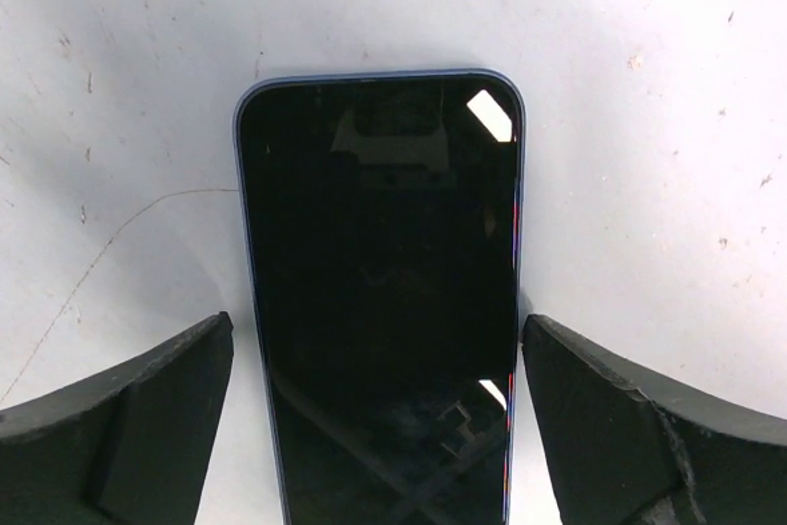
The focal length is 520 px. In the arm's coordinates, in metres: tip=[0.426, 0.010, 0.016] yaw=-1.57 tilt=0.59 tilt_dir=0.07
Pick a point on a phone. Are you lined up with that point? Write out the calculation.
Phone: pixel (382, 306)
Where the gripper would land: (377, 328)
Error right in the image ≈ 0.002 m
Error up in the image ≈ 0.008 m
Image right, in the arm's axes = (cos(yaw), sin(yaw)) = (cos(-1.57), sin(-1.57)) = (0.001, -1.000)
Image up, in the arm's axes = (-sin(yaw), cos(yaw)) = (1.000, 0.001)
Move = error right × image right + error up × image up = 0.002 × (0.001, -1.000) + 0.008 × (1.000, 0.001) = (0.008, -0.002) m
Target = tip + move = (0.426, 0.010) + (0.008, -0.002) = (0.434, 0.008) m
Length of the move = √(0.008² + (-0.002)²) = 0.008 m
Lined up (within 0.02 m)? 0.008 < 0.02, so yes
